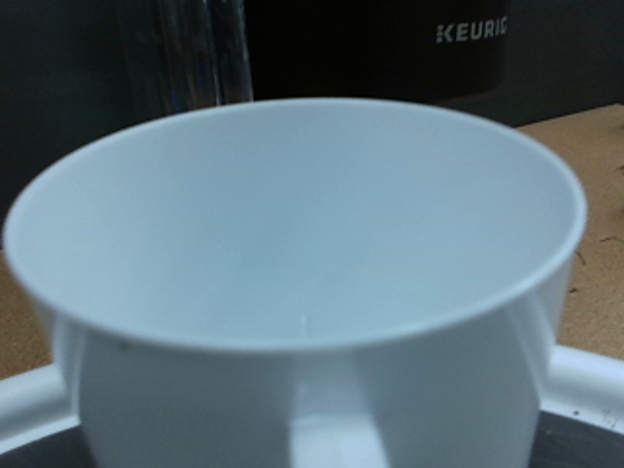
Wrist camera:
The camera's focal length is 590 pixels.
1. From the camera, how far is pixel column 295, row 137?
It's about 11.6 cm away.
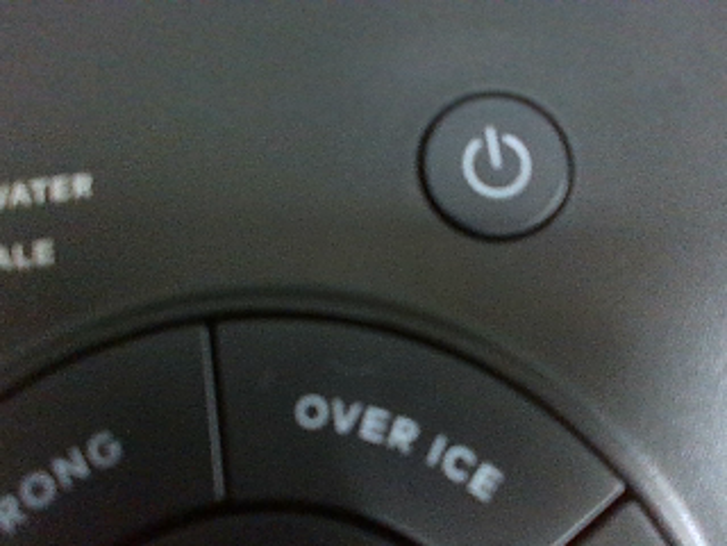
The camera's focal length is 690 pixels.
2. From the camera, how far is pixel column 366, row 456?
It's about 5.0 cm away.
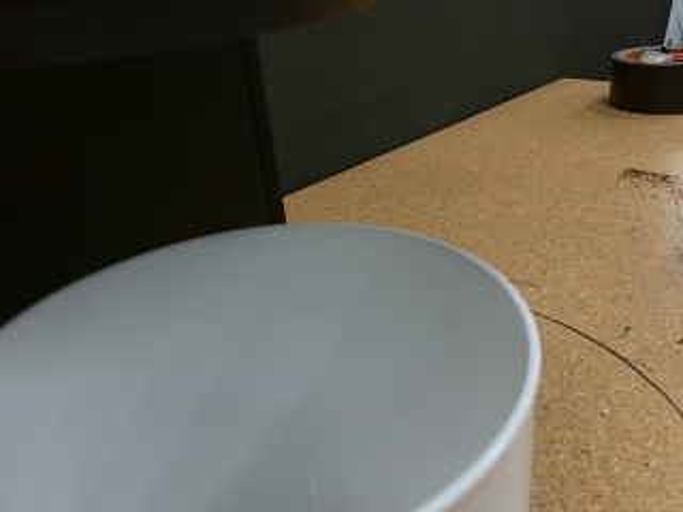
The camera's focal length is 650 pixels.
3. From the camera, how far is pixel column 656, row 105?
It's about 65.0 cm away.
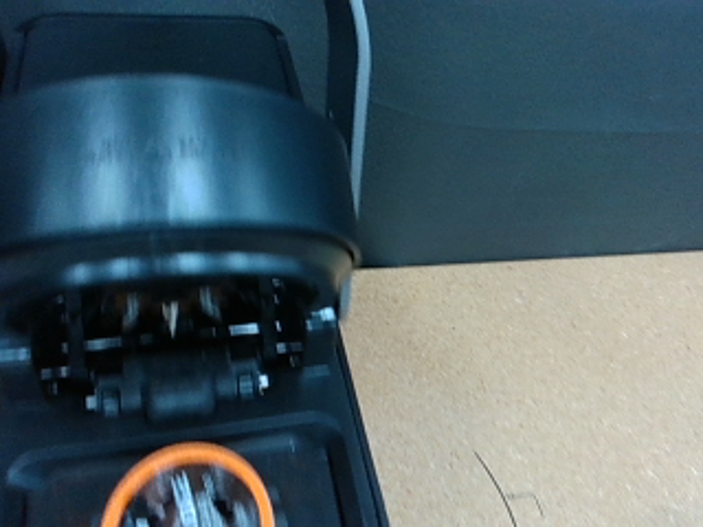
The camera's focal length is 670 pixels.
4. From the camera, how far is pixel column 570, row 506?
It's about 51.6 cm away.
